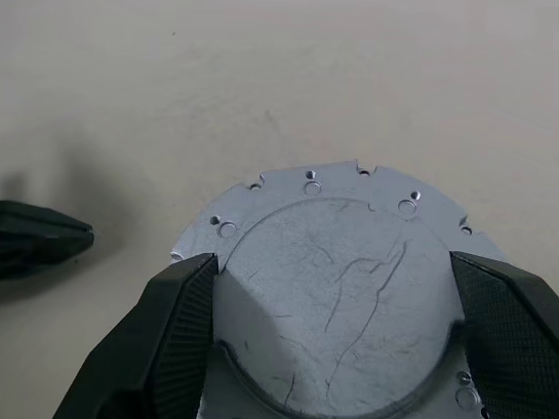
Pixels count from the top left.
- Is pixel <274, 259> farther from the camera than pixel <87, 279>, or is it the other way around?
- pixel <87, 279>
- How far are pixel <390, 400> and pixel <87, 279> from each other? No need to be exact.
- roughly 13cm
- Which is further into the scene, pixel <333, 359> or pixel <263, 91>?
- pixel <263, 91>
